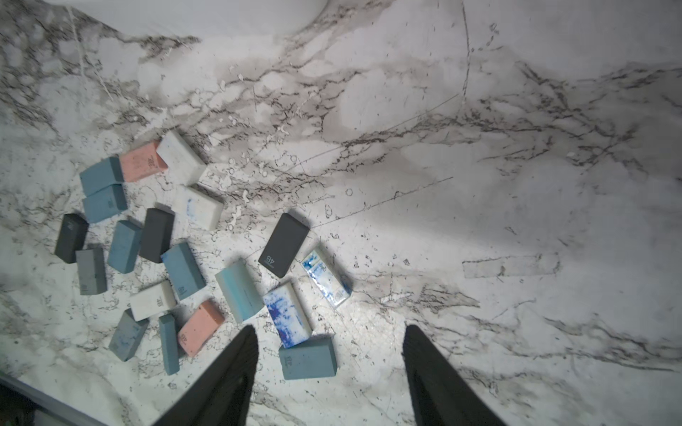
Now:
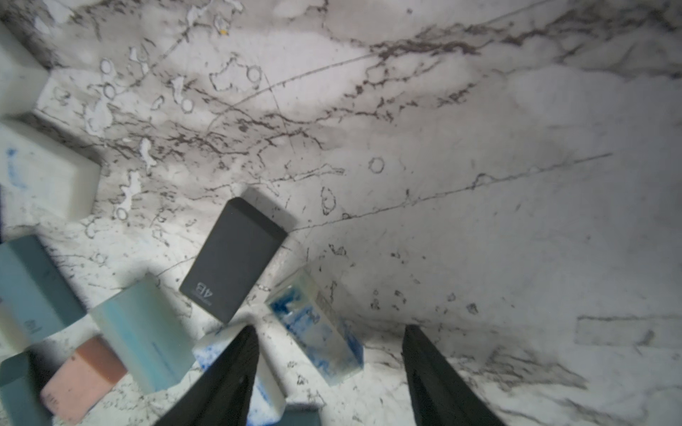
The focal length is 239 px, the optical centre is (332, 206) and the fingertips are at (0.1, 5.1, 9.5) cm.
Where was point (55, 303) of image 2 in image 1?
[194, 277]
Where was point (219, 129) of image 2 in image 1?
[278, 182]
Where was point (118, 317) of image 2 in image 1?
[228, 277]
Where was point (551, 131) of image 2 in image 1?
[424, 169]
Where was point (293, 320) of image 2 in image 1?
[313, 270]
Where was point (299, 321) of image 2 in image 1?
[316, 271]
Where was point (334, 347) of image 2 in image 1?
[334, 284]
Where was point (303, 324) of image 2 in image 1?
[318, 272]
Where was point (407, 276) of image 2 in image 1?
[370, 247]
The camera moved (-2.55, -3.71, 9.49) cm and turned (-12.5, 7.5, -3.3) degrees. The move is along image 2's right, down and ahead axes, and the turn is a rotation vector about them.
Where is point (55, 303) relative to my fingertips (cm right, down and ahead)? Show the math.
Match in image 1: (194, 277)
Lens distortion: small
With the camera's turn undone = (194, 277) rotated by (12.5, -7.5, 3.3) degrees = (152, 217)
Shift in x = 152 - 55 = 97 px
Pixels from centre = 152 - 332 = -180 px
Depth = (focal length × move right - pixels from centre × move ahead) / shift = (239 × (-2.55) - (-180) × 9.49) / 97 = (-609.45 - (-1708.2)) / 97 = 1098.75 / 97 = 11.3 cm
Right of the camera ≈ -13.1 cm
Down from the camera ≈ 4.3 cm
From the fingertips = (right, down, depth) - fingertips = (-13.1, 4.3, 11.3) - (0.1, 5.1, 9.5) = (-13.2, -0.8, 1.8) cm
Would closing now pinch that exact spot? no
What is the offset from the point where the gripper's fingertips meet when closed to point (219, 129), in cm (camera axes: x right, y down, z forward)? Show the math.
Match in image 1: (278, 182)
Lens distortion: small
With the camera's turn undone = (278, 182) rotated by (12.5, -7.5, 3.3) degrees = (243, 121)
Shift in x = 243 - 219 = 24 px
Pixels from centre = 243 - 332 = -89 px
Depth = (focal length × move right - pixels from centre × move ahead) / shift = (239 × (-2.55) - (-89) × 9.49) / 24 = (-609.45 - (-844.61)) / 24 = 235.16 / 24 = 9.8 cm
Right of the camera ≈ -4.6 cm
Down from the camera ≈ -3.0 cm
From the fingertips = (right, down, depth) - fingertips = (-4.6, -3.0, 9.8) - (0.1, 5.1, 9.5) = (-4.7, -8.1, 0.3) cm
Would closing now pinch that exact spot? no
